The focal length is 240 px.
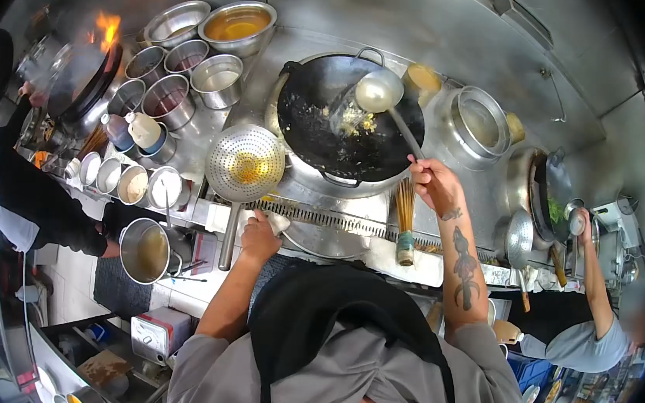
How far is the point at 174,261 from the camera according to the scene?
782mm

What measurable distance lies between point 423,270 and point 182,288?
1.396 metres

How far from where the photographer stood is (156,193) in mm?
580

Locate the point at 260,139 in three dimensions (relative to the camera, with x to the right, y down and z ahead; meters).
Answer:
(-0.188, -0.189, 0.691)

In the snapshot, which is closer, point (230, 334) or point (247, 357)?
point (247, 357)

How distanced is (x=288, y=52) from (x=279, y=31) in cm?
12.3

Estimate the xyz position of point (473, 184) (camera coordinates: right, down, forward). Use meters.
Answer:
(0.651, -0.079, 0.878)

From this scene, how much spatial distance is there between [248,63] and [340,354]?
902mm

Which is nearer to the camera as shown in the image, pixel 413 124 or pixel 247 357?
pixel 247 357

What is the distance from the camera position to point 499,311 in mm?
741

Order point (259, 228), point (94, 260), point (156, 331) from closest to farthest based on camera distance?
1. point (259, 228)
2. point (156, 331)
3. point (94, 260)

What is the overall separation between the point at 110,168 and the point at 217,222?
18.33 inches

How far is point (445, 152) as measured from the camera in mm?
887

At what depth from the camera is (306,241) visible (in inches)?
25.41

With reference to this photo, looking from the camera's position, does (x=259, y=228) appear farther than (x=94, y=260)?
No

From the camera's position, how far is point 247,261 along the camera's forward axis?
48.9 centimetres

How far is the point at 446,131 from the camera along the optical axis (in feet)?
2.832

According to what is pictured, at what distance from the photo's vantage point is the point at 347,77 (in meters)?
0.725

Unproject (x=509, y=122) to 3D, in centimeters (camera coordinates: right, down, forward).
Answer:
(91.4, -39.3, 85.0)

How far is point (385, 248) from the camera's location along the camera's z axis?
2.257ft

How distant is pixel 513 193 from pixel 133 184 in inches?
62.47

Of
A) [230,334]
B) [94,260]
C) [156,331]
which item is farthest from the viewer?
[94,260]

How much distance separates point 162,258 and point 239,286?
0.680 m
